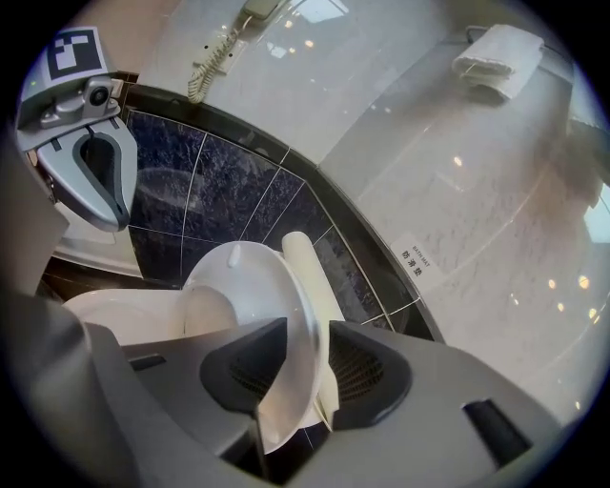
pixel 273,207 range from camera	528 mm
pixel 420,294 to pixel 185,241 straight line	757 mm
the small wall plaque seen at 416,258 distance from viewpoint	206 mm
